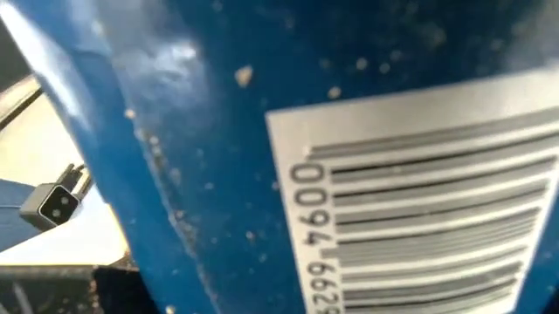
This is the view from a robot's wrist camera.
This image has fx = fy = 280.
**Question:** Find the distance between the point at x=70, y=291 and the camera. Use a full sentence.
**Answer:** In camera coordinates, the point at x=70, y=291 has a depth of 0.036 m.

